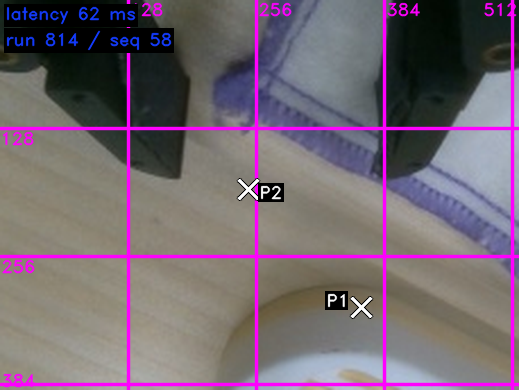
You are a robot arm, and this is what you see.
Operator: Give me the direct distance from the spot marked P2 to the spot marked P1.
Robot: roughly 4 cm
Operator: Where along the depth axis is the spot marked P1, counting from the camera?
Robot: roughly 12 cm
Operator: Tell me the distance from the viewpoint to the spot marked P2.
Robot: roughly 12 cm
